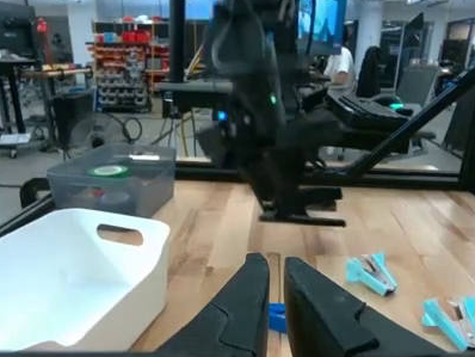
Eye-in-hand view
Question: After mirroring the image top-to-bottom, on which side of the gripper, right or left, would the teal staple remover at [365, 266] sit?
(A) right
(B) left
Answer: A

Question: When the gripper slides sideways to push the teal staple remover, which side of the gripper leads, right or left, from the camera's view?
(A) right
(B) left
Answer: A

